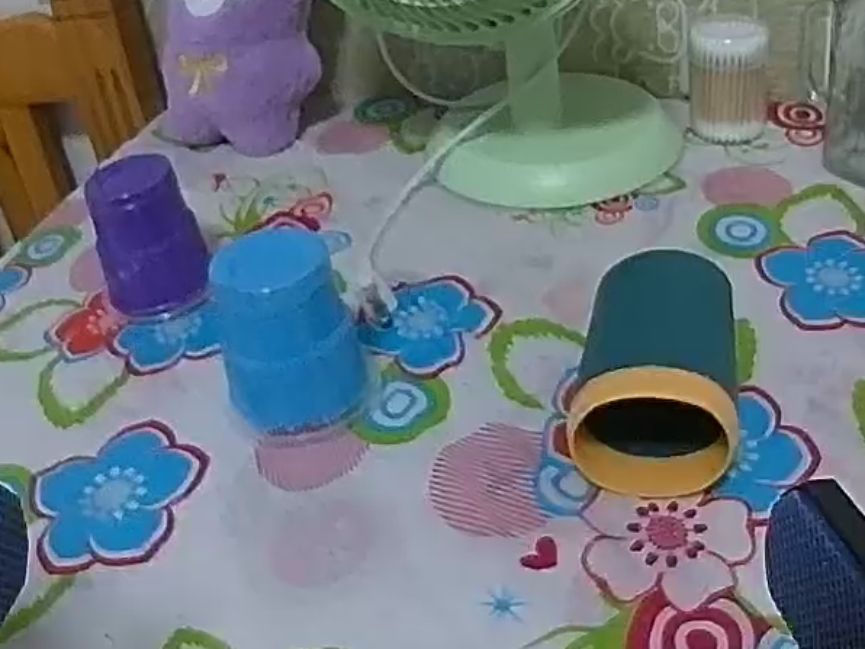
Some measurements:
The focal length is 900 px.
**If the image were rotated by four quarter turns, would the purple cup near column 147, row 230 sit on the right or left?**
left

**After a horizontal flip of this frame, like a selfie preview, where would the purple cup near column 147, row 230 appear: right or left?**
right

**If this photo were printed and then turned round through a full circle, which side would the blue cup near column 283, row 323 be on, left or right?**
left

